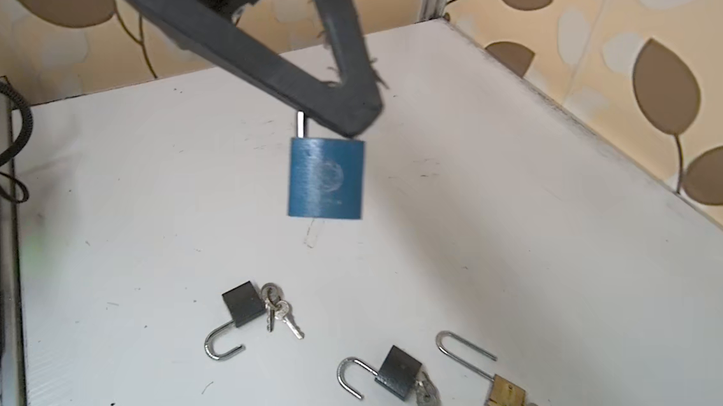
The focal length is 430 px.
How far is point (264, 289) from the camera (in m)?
0.40
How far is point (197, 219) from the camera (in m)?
0.46
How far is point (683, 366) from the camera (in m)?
0.39
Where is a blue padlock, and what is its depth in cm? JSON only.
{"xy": [327, 161], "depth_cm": 13.6}
